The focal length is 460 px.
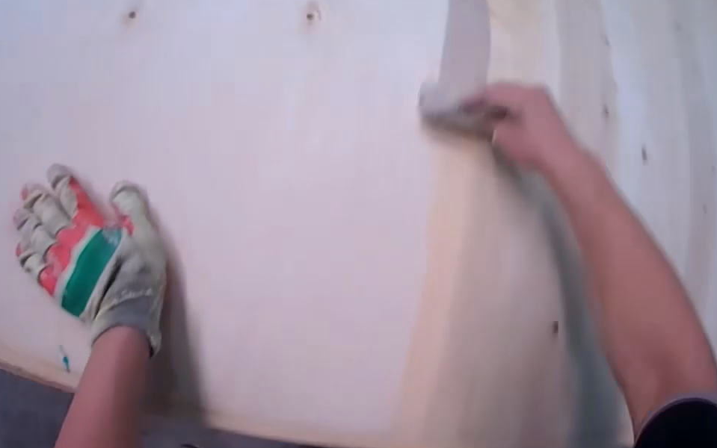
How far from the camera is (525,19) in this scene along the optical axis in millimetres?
591

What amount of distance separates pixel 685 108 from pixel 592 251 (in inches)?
21.99

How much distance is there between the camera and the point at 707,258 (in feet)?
2.256

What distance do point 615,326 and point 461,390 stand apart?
215mm

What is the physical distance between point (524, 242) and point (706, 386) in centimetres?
30.0

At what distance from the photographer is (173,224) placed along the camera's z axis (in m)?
0.437

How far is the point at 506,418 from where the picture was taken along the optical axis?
1.666 feet

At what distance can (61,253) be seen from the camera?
0.370m

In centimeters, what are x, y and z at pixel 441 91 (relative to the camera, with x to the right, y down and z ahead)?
(9.7, -15.6, 51.9)

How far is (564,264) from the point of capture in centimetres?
54.6

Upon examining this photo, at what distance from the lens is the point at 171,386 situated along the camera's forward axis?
1.411 feet

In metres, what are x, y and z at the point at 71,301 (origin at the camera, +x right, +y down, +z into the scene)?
(-0.276, 0.078, 0.374)

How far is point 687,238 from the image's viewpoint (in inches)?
25.94

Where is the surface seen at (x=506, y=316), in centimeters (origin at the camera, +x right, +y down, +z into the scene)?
(17.4, 11.3, 52.1)

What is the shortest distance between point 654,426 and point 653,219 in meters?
0.498

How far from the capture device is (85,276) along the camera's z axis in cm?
37.0

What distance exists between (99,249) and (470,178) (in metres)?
0.406
